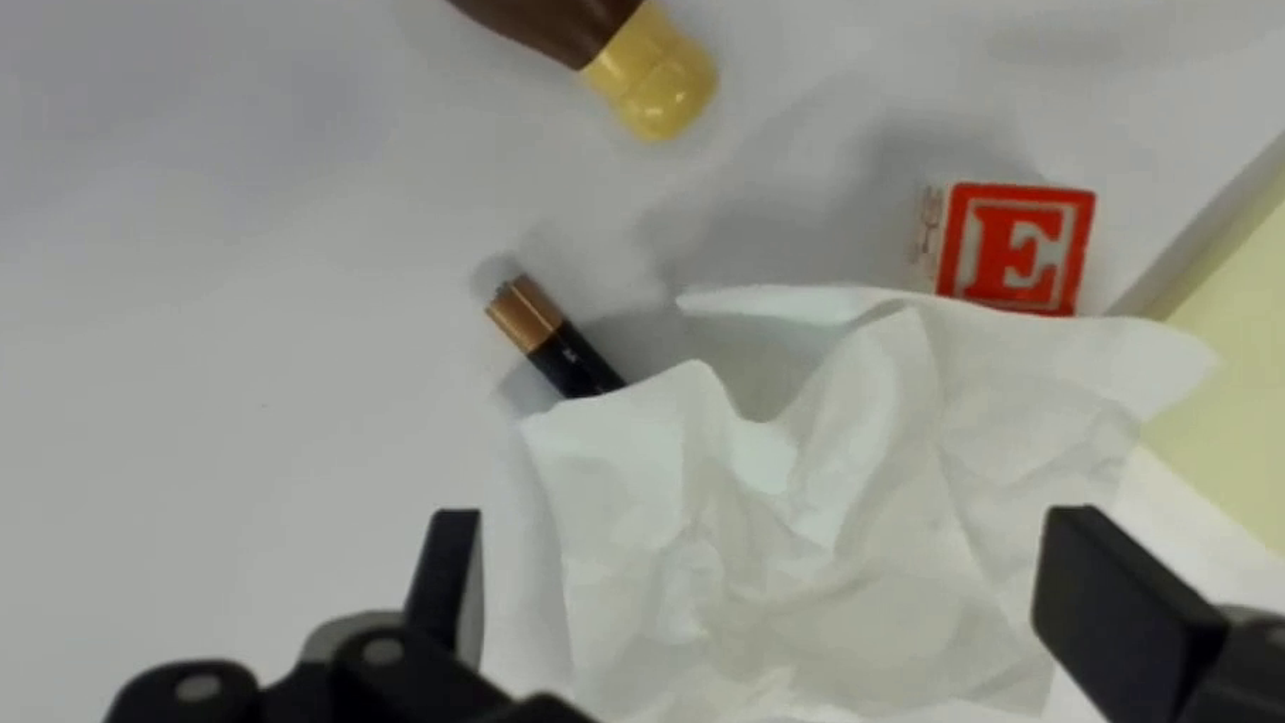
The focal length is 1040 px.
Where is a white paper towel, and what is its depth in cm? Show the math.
Pixel: (798, 490)
Endpoints: (560, 533), (1119, 477)
Span in pixels = sqrt((1119 - 560)^2 + (533 - 477)^2) = 562 px
True span: about 13.9 cm
Depth = focal length * true span / span in pixels = 1040 * 13.9 / 562 = 25.7 cm
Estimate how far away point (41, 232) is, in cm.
26.9
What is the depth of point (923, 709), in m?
0.28
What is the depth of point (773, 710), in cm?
27.2
